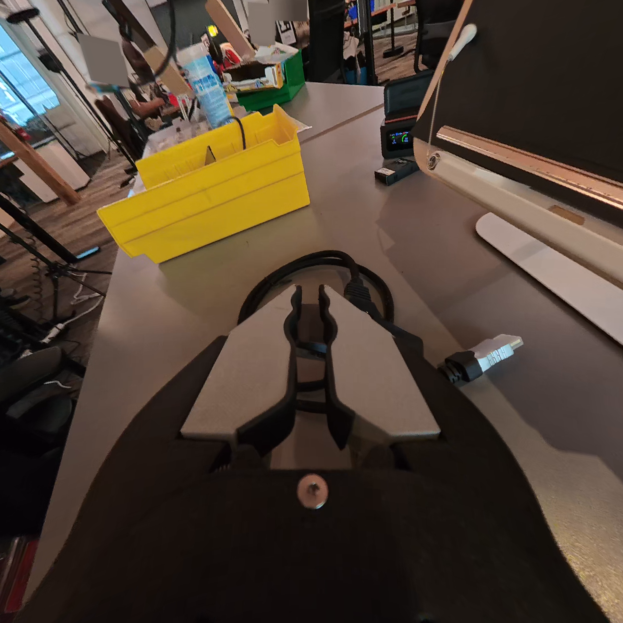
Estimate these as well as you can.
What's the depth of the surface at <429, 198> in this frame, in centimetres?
33.3 centimetres
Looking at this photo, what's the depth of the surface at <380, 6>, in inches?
187.4 inches
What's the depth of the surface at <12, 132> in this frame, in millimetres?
3410 millimetres
